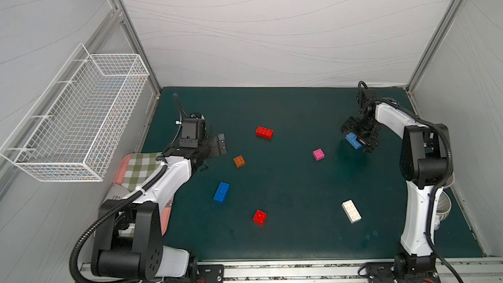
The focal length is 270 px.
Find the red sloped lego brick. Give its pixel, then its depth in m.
(266, 133), 1.065 m
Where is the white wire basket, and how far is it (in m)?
(65, 135), 0.678 m
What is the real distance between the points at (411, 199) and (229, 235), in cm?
53.3
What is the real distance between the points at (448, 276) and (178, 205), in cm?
82.0
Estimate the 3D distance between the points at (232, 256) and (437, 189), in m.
0.589
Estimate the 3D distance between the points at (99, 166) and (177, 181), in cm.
18.4
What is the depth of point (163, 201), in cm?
50.6
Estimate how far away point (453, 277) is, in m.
0.722
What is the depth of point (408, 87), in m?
1.259
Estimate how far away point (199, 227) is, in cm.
83.5
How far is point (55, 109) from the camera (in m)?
0.648
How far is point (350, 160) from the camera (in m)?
1.025
